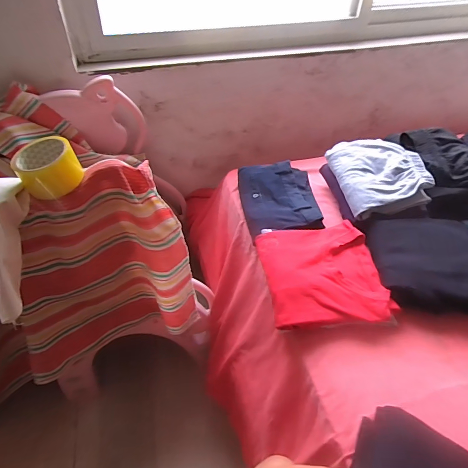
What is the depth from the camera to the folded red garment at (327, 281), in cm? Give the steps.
Opposite edges: (275, 324), (398, 305)
Physical size parallel to the image plane ≈ 24.7 cm
Size in pixels = sqrt((398 - 275)^2 + (324 - 305)^2) = 124 px
Focal length ≈ 340 px
Depth = focal length * physical size / size in pixels = 340 * 24.7 / 124 = 67.7 cm
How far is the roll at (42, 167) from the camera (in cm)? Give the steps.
Opposite edges: (21, 183), (76, 155)
Physical size parallel to the image plane ≈ 9.9 cm
Size in pixels = sqrt((76 - 21)^2 + (183 - 155)^2) = 62 px
Depth = focal length * physical size / size in pixels = 340 * 9.9 / 62 = 54.3 cm
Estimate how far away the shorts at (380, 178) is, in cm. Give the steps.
Opposite edges: (335, 178), (434, 179)
Physical size parallel to the image plane ≈ 23.8 cm
Size in pixels = sqrt((434 - 335)^2 + (179 - 178)^2) = 99 px
Depth = focal length * physical size / size in pixels = 340 * 23.8 / 99 = 81.7 cm
